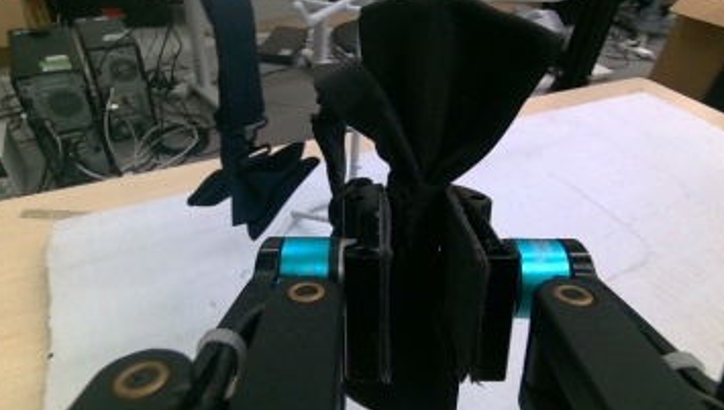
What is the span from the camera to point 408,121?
83 mm

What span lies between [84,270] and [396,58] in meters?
0.332

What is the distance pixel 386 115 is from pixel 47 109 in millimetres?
1474

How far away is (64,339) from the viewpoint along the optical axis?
0.932 feet

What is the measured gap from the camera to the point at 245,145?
0.228m

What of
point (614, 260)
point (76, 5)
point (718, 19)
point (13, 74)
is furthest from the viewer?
point (76, 5)

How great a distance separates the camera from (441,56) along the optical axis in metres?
0.078

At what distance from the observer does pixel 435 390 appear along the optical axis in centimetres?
9.7

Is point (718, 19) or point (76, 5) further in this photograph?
point (76, 5)

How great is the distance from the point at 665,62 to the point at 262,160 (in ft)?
8.052

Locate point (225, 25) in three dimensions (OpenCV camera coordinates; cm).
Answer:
(-5.9, -7.8, 19.3)

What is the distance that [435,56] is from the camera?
7.9cm

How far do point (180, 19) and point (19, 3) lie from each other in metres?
0.802

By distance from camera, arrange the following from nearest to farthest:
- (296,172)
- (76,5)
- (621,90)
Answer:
(296,172), (621,90), (76,5)

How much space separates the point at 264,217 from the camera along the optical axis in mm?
224

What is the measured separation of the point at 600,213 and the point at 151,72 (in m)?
1.960

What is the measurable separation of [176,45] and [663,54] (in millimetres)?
2393

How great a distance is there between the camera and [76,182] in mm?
1359

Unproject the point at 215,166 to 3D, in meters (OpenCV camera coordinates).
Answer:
(-0.153, -0.041, 0.467)

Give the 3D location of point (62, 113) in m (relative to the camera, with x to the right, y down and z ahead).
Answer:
(-0.851, -0.261, 1.266)

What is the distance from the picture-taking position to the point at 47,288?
332mm

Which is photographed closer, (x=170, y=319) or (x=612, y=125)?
(x=170, y=319)

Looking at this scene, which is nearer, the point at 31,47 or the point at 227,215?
the point at 227,215
